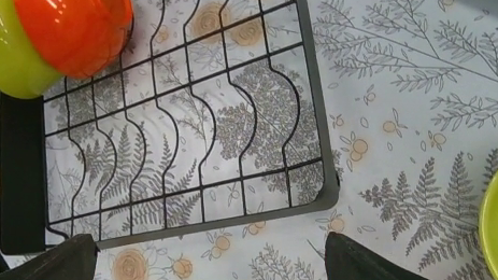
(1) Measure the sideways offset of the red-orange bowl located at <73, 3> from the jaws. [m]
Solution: It comes to 0.111 meters to the left.
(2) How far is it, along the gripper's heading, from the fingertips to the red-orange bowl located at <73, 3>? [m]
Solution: That'd be 0.245 meters.
